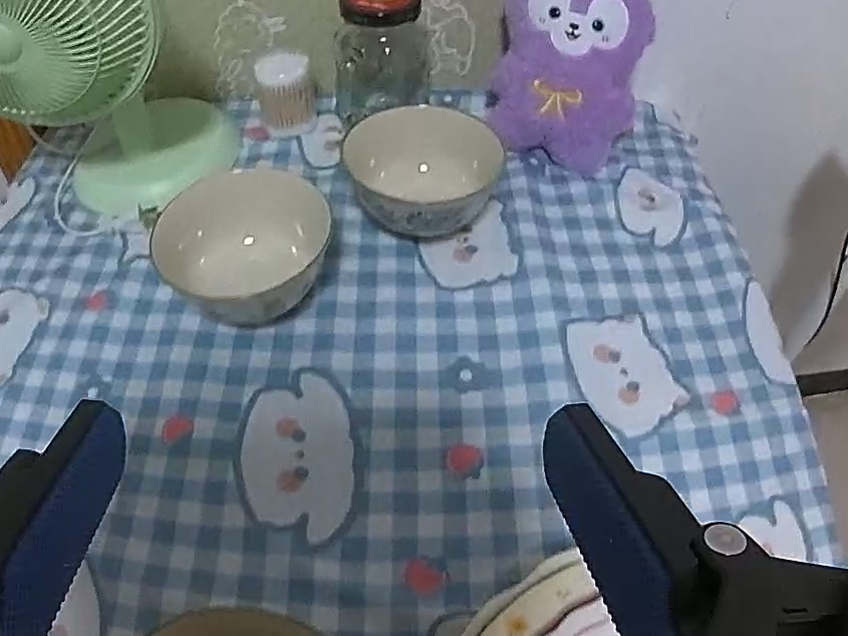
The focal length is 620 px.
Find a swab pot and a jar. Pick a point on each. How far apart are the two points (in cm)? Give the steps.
Swab pot: pixel (283, 90), depth ≈ 56.1 cm
Jar: pixel (380, 52), depth ≈ 51.1 cm
Offset across the image ≈ 8.9 cm
Depth offset = 56.1 - 51.1 = 5.0 cm
Distance = √(offset across the image² + depth offset²) = √(8.9² + 5.0²) = 10.2 cm
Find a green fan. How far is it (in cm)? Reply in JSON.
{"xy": [47, 40], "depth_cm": 37.1}
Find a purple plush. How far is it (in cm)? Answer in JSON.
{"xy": [574, 55], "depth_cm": 48.1}
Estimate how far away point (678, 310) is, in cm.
42.1
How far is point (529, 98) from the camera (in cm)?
51.6
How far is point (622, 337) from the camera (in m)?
0.409
